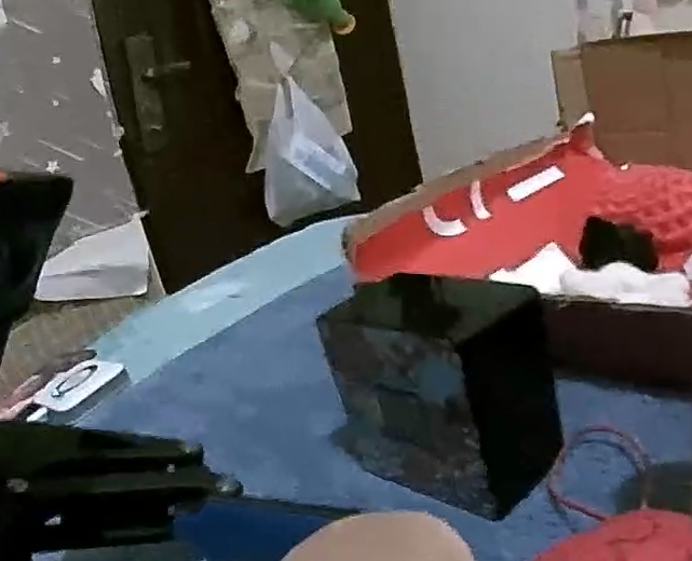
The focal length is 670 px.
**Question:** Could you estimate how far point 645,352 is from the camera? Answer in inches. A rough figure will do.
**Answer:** 9 inches from the camera.

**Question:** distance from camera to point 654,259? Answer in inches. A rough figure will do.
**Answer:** Looks like 13 inches.

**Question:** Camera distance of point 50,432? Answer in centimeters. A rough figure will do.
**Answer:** I'd estimate 20 centimeters.

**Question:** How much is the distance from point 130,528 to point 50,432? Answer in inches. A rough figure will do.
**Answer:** Roughly 2 inches.

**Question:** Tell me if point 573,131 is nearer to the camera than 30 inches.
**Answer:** yes

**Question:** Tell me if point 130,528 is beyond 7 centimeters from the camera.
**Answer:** yes

